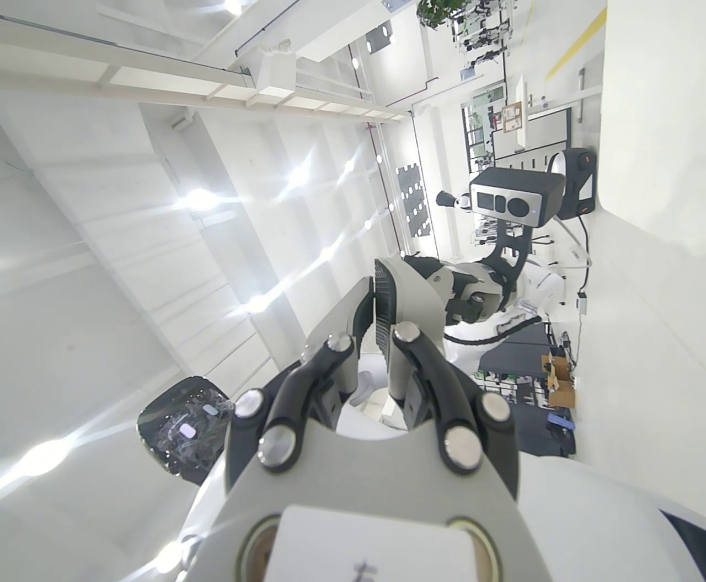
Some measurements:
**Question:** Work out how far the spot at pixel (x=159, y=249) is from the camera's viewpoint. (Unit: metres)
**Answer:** I'd say 3.820 metres.

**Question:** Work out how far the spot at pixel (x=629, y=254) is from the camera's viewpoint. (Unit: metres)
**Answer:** I'd say 1.861 metres.

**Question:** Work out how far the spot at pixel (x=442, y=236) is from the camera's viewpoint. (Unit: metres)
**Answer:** I'd say 7.431 metres.

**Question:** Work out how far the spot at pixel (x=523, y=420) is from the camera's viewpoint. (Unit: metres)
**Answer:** I'd say 3.993 metres.

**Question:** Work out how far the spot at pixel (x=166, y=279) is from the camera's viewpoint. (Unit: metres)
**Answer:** I'd say 3.866 metres.

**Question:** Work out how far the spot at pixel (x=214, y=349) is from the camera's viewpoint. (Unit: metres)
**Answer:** I'd say 4.350 metres.

